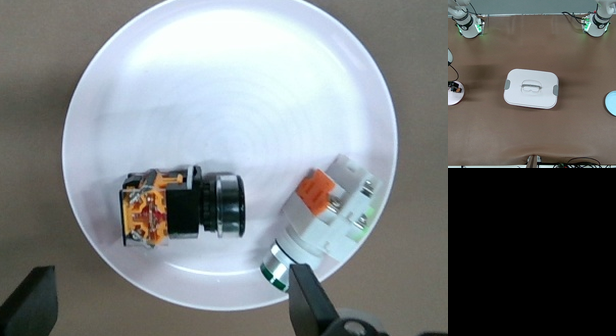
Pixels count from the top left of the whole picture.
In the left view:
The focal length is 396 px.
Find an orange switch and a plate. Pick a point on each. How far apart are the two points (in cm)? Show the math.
Orange switch: at (181, 206), depth ≈ 20.8 cm
Plate: at (226, 85), depth ≈ 22.5 cm
Offset in the image plane ≈ 7.0 cm
Depth offset = 22.5 − 20.8 = 1.7 cm
Total distance = √(offset in the image plane² + depth offset²) = √(7.0² + 1.7²) = 7.2 cm
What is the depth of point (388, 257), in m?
0.26
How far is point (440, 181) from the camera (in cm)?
24.6
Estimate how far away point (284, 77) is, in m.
0.22
